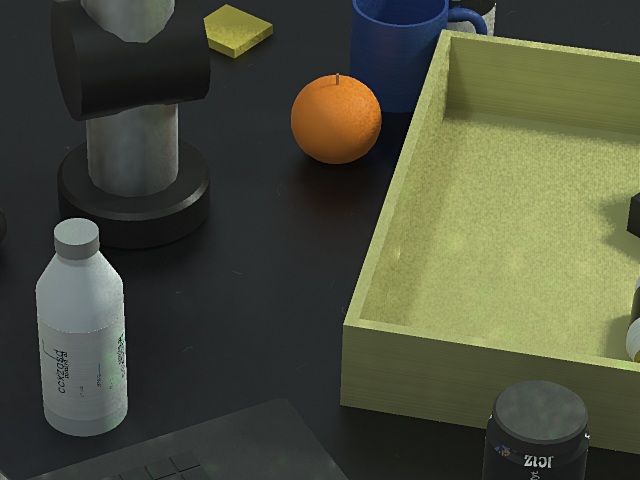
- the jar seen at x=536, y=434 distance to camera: 1.43 metres.
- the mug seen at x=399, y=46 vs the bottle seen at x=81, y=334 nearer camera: The bottle.
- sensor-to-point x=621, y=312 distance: 1.70 metres.
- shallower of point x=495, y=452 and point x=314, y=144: Point x=495, y=452.
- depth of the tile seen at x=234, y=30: 1.99 metres.
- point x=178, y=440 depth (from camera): 1.56 metres.
